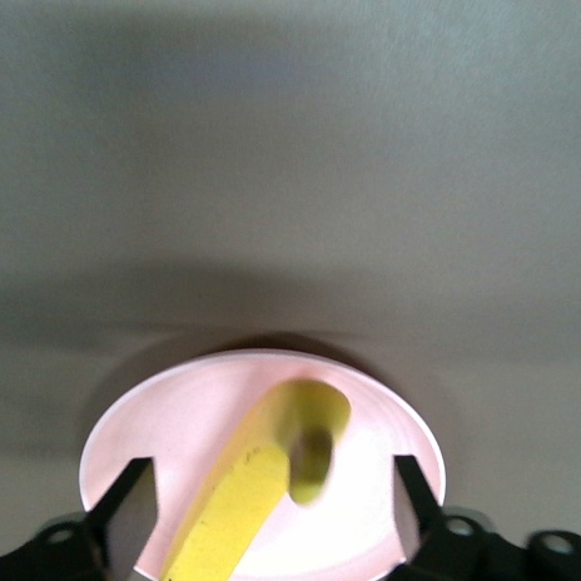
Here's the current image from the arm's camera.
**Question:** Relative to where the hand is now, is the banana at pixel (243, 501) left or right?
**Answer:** Left.

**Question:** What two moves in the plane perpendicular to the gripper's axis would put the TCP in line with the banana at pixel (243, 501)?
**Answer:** Left 0.018 m, then down 0.040 m.

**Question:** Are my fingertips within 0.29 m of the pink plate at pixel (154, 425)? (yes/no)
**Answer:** Yes.

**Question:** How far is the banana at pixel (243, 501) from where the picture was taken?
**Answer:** 0.226 m.

